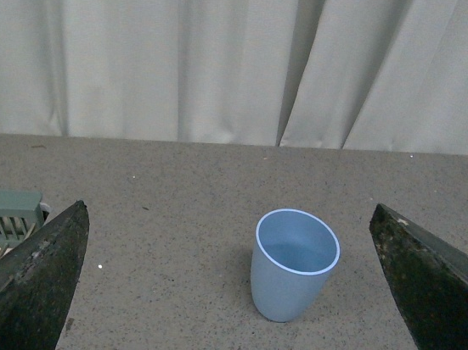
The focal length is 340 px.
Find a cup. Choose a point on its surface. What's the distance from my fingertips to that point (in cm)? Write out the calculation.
Where the fingertips would meet: at (230, 213), depth ≈ 10.2 cm
Cup: at (296, 248), depth ≈ 36.7 cm
Forward = object depth − fingertip depth = 36.7 − 10.2 = 26.5 cm
Right of the fingertips ≈ 9.9 cm
Down from the fingertips ≈ 8.7 cm
Distance = √(forward² + right² + down²) = √(26.5² + 9.9² + 8.7²) = 29.6 cm
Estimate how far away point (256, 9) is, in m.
0.506
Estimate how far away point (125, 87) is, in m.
0.584
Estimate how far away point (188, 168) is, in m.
0.576
